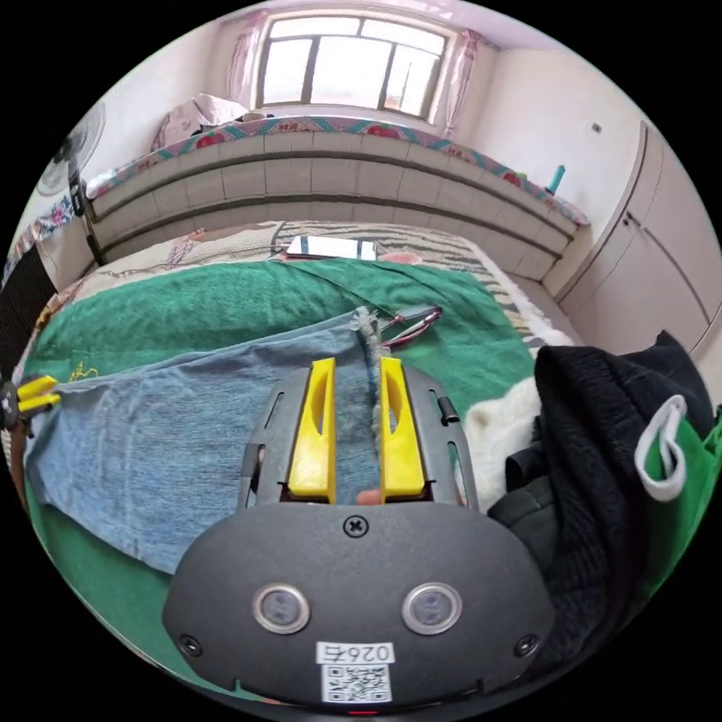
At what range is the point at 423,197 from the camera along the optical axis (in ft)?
3.302

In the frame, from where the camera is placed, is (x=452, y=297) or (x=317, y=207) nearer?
(x=452, y=297)

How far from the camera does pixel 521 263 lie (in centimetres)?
141.5

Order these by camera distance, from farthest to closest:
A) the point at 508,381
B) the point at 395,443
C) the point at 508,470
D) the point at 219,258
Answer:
the point at 219,258
the point at 508,381
the point at 508,470
the point at 395,443

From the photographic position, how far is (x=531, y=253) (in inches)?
51.94

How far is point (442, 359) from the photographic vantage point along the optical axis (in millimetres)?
313

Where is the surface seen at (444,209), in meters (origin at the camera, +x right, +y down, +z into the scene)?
(0.522, -1.000, 1.071)

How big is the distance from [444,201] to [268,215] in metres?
1.072

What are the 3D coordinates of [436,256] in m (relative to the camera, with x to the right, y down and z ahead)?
(0.198, -0.296, 0.504)

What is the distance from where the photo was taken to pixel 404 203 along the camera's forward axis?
40.86 inches

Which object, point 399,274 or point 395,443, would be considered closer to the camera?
point 395,443

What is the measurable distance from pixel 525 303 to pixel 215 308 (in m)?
0.707

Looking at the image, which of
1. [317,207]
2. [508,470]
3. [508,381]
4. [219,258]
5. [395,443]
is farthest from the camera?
[317,207]

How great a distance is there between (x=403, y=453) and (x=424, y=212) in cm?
147.2

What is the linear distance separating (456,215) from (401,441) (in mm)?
1569

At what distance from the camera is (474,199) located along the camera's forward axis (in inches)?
39.45

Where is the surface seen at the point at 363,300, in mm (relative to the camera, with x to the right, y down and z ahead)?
(1, -109, 339)

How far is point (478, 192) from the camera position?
3.145ft

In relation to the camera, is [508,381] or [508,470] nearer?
[508,470]

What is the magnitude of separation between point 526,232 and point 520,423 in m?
1.873

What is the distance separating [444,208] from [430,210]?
0.100 meters

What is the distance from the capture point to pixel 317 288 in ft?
1.110

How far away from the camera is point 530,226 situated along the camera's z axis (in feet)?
3.687
